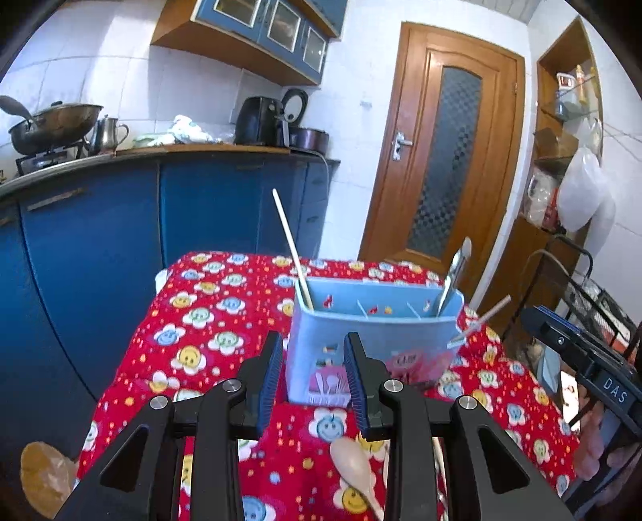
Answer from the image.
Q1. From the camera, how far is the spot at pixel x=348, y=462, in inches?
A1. ~6.3 inches

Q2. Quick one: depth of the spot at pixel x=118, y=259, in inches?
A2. ~18.2 inches

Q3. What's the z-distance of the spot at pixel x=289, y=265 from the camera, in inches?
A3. ~18.6 inches

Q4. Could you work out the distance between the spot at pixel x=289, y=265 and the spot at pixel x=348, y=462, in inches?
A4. ~14.4 inches

